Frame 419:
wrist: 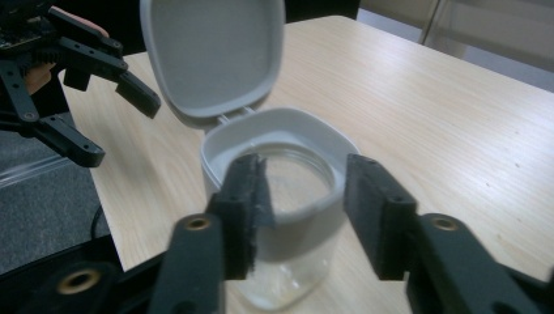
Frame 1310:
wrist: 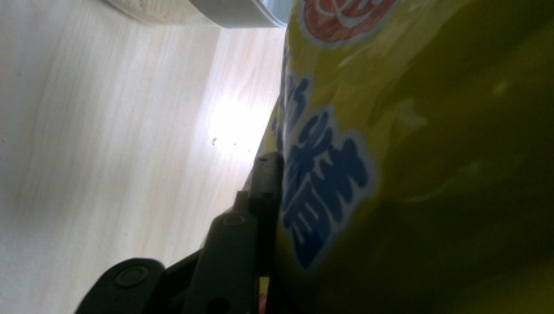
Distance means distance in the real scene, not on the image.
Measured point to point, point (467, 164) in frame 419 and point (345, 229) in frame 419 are 16.5 cm apart.
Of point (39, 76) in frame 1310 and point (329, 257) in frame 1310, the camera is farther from point (39, 76) in frame 1310.
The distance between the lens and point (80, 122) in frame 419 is 32.1 cm.
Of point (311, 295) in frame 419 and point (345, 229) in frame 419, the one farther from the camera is point (345, 229) in frame 419.
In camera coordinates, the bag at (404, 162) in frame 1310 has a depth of 5.2 cm.
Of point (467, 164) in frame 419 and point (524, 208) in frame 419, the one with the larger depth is point (467, 164) in frame 419.
